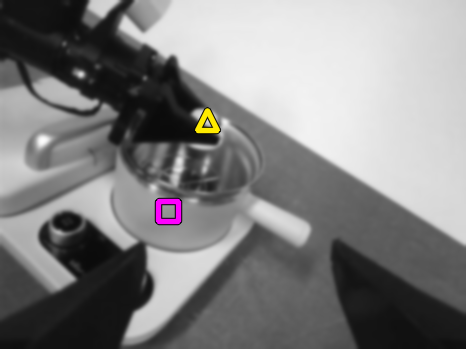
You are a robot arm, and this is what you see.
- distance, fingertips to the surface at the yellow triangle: 0.239 metres
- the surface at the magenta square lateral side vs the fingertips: Left
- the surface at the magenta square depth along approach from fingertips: 0.183 metres
